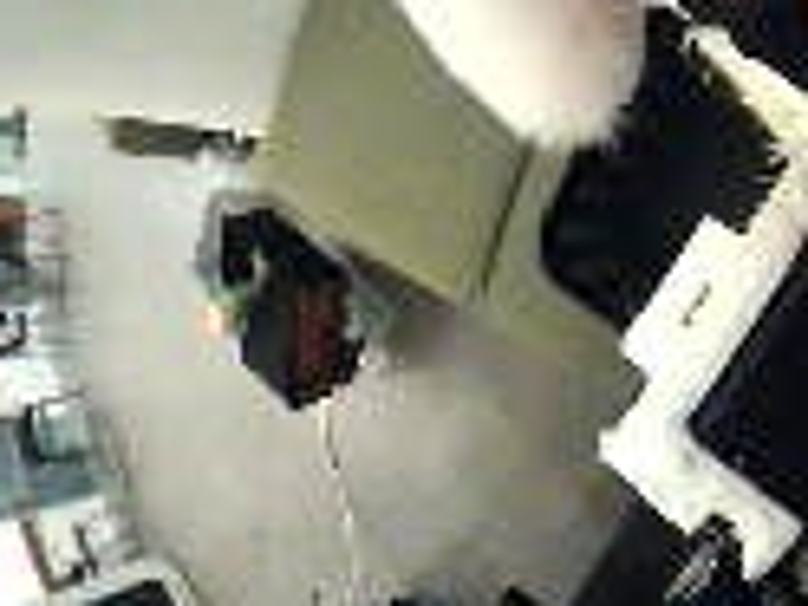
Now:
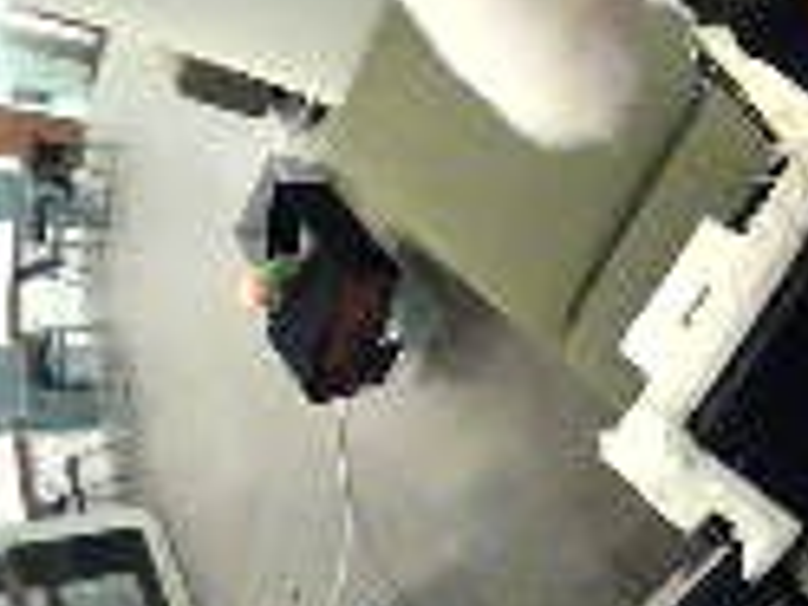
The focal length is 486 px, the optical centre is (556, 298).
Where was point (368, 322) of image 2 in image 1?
[328, 327]
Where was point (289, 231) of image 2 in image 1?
[243, 258]
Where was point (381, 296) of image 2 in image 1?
[334, 302]
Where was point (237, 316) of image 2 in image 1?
[208, 352]
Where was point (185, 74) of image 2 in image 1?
[118, 133]
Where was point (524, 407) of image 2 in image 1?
[484, 377]
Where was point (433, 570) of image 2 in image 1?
[439, 554]
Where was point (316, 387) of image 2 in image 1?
[292, 393]
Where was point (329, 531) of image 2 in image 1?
[334, 531]
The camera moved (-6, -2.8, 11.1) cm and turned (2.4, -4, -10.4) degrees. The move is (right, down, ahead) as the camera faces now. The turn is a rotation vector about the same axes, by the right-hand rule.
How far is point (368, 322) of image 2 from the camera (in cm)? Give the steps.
In image 1: (328, 327)
Lens distortion: too large to triangulate
Depth by eye ≈ 100.6 cm
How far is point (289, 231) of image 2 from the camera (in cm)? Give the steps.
In image 1: (243, 258)
Lens distortion: too large to triangulate
Depth by eye ≈ 117.8 cm
